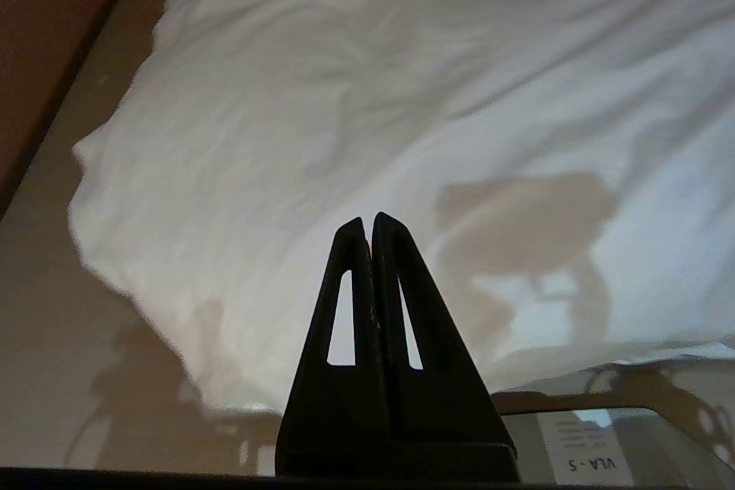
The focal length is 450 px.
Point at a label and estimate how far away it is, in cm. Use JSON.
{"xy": [582, 443], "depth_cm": 60.1}
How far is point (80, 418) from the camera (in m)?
0.867
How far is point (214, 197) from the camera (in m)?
0.401
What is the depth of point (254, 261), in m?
0.396
